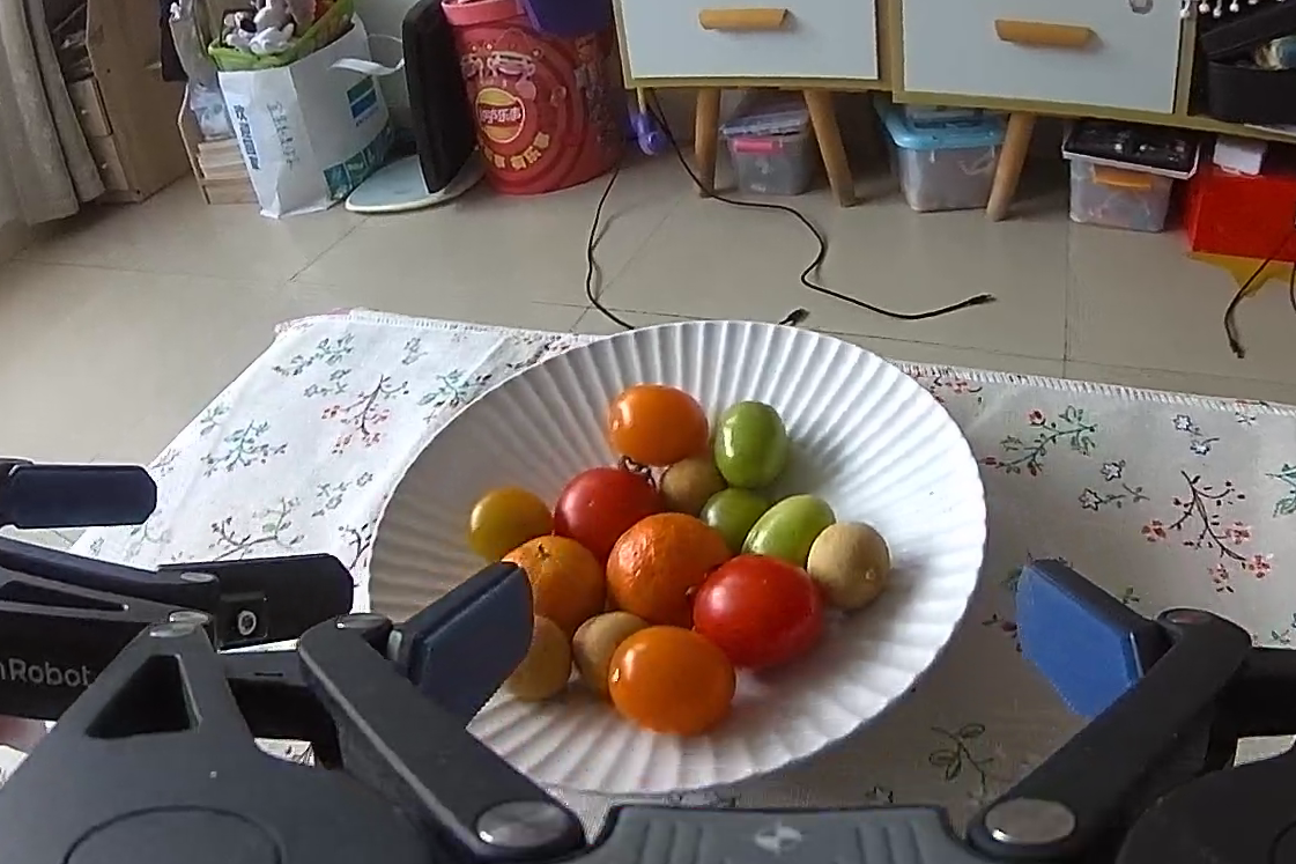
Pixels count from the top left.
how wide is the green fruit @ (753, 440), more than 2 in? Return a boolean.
false
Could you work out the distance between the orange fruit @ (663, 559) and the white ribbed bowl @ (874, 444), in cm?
Estimated: 9.4 cm.
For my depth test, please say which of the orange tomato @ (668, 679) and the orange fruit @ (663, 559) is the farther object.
the orange fruit
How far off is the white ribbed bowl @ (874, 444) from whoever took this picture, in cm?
31.0 cm, roughly.
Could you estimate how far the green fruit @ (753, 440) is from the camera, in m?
It's about 0.304 m away.
